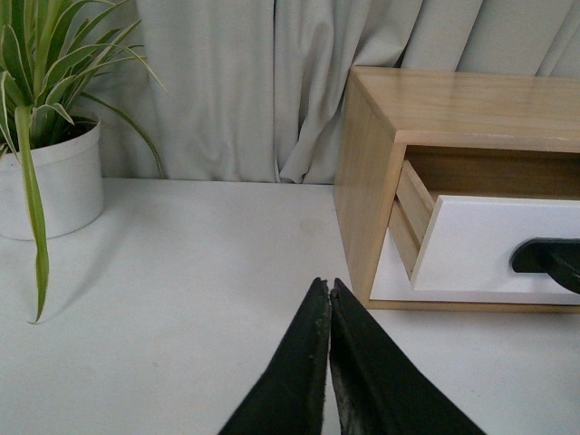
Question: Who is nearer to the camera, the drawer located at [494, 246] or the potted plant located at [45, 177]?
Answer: The drawer

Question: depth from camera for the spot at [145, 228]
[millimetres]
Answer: 514 mm

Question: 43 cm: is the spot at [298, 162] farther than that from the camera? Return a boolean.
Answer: True

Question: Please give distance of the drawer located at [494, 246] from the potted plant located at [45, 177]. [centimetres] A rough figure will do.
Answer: 48 cm

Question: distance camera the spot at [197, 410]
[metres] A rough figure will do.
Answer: 0.30 m

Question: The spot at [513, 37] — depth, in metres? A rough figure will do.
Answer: 0.49 m

